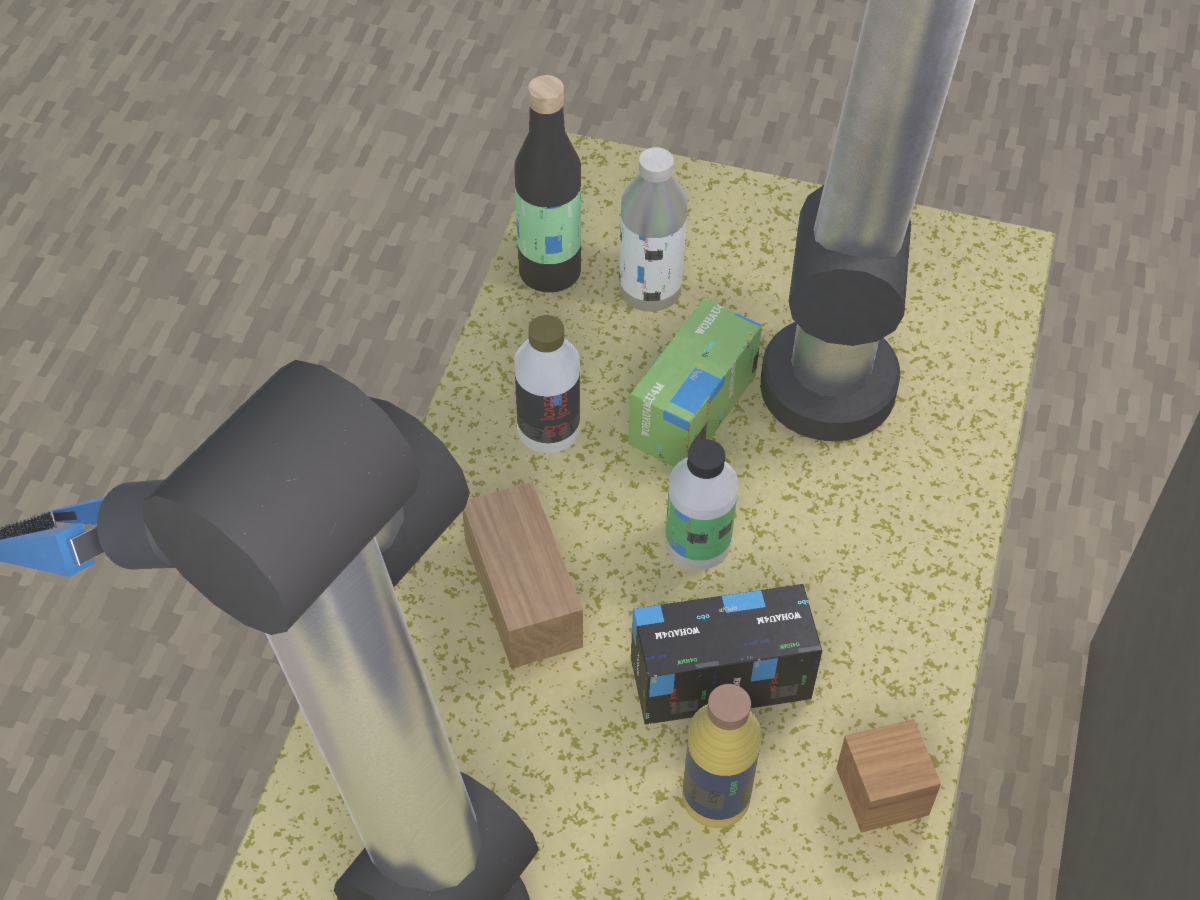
the box at (724, 651) observed depth:
4.4 feet
farther from viewpoint point (859, 272) vs point (333, 309):
point (333, 309)
camera range to the block at (523, 575):
4.6 feet
the bottle at (652, 234) distance to camera:
5.1 feet
camera-to-point (611, 106) distance:
9.4 feet
distance camera to point (896, 735):
4.4 feet
sensor-to-point (213, 163) distance:
9.1 feet
estimated depth of point (579, 564):
4.9 feet
